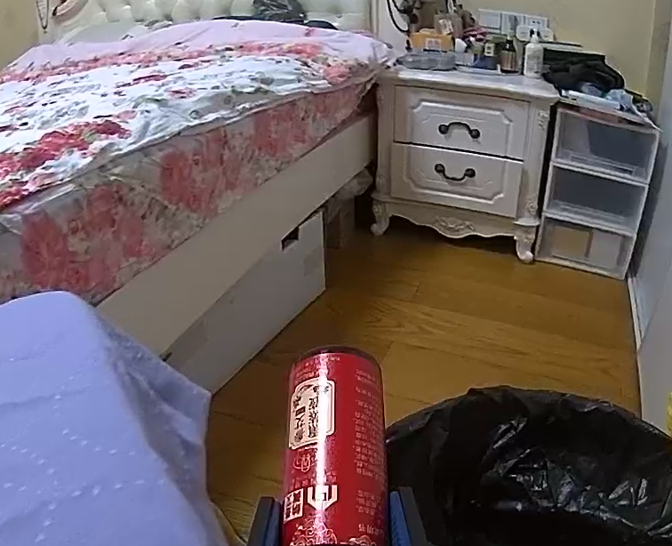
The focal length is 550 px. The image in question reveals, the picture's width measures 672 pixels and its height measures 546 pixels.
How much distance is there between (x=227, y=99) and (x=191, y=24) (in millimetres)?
1044

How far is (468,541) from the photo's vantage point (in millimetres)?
342

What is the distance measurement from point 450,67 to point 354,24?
45.4cm

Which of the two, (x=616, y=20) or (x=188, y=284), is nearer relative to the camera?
(x=188, y=284)

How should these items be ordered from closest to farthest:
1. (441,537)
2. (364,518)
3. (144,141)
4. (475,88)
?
1. (364,518)
2. (441,537)
3. (144,141)
4. (475,88)

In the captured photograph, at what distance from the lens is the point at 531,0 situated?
168.9 centimetres

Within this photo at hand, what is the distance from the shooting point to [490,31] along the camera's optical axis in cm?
174.7

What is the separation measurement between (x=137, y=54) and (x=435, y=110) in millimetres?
1012

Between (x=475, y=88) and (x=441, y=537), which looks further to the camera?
(x=475, y=88)

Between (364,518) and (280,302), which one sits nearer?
(364,518)

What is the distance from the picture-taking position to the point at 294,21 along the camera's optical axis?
181.1 cm

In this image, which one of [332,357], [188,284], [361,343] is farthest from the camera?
[361,343]

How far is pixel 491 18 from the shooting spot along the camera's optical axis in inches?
69.51

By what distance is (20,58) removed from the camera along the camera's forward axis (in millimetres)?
2023

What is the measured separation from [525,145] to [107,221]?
1.23 metres

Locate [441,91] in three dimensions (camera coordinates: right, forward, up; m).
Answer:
(0.308, 1.551, 0.552)

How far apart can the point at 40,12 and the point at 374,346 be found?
98.00 inches

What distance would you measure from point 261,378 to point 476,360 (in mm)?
508

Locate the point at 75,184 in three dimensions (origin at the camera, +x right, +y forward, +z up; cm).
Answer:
(-34.5, 66.9, 13.1)

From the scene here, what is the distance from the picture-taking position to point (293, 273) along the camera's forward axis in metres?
1.36

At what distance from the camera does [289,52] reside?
1.37 meters

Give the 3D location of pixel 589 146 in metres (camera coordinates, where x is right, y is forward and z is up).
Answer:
(0.763, 1.515, 0.415)

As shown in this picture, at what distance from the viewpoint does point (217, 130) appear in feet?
3.08
